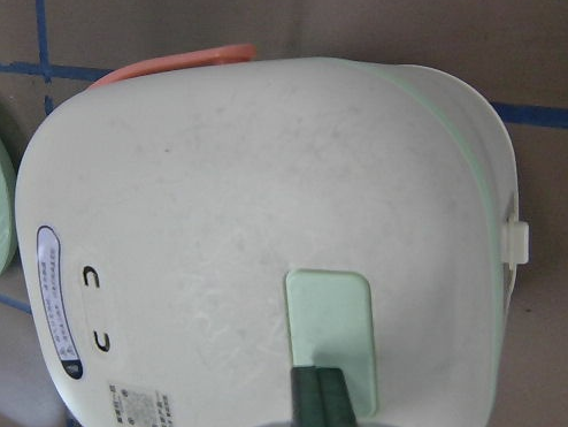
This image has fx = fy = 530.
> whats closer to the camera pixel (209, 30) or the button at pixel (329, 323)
The button at pixel (329, 323).
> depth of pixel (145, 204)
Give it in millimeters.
Around 175 millimeters.
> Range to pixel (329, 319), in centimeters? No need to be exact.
Around 15 centimeters.
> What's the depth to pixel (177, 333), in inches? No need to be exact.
Around 7 inches.
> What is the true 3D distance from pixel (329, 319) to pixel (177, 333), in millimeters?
Around 56 millimeters.
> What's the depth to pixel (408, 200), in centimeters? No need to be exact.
Around 14 centimeters.
